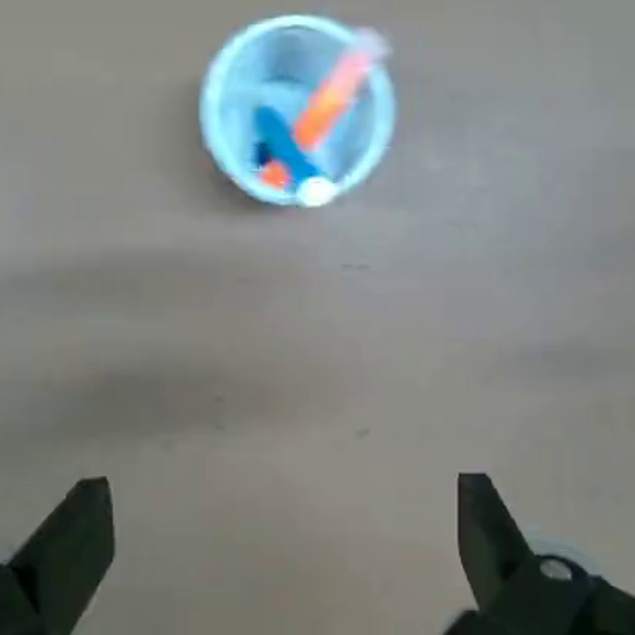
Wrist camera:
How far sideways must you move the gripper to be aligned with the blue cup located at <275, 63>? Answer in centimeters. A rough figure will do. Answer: 2 cm to the left
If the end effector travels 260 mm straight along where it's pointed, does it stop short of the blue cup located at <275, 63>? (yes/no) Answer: no
